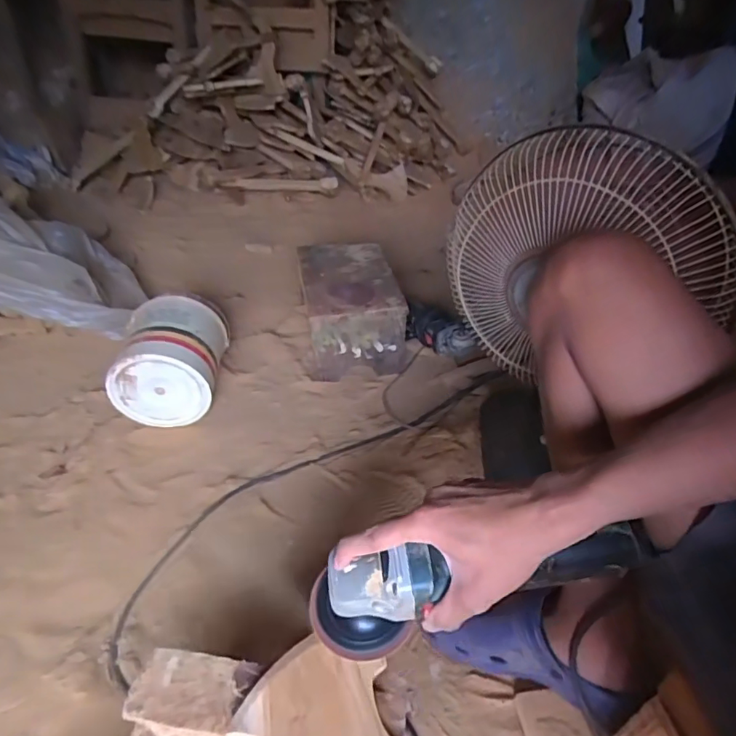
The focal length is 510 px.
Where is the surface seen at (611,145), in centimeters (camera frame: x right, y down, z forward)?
(25.3, -23.2, 53.5)

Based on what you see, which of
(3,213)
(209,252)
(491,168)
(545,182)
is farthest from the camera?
(209,252)

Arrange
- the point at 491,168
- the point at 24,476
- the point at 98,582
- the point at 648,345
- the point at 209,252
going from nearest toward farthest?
the point at 648,345, the point at 491,168, the point at 98,582, the point at 24,476, the point at 209,252

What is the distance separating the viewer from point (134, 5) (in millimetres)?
1495

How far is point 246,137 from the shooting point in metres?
1.625

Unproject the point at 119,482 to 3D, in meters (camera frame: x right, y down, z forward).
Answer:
(-0.406, 0.187, 0.839)

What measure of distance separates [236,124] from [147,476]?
1.196 metres

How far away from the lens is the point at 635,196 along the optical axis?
20.63 inches

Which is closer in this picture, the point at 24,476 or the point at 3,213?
the point at 24,476

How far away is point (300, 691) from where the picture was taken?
0.430 m

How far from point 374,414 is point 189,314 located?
1.323 feet

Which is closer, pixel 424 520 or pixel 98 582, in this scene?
pixel 424 520

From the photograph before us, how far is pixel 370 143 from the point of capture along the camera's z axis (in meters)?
1.915

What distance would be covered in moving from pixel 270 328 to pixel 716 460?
100.7 centimetres

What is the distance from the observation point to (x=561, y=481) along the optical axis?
381 millimetres

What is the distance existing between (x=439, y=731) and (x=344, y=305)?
0.698 m

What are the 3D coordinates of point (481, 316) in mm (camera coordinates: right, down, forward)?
(157, -72, 706)

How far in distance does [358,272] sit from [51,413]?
659 mm

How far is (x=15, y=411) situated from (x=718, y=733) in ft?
3.649

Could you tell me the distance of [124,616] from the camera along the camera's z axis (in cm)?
67.8

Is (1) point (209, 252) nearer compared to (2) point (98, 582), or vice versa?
(2) point (98, 582)

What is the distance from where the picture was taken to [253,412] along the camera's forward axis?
1.006 metres

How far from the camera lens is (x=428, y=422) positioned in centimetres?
98.9
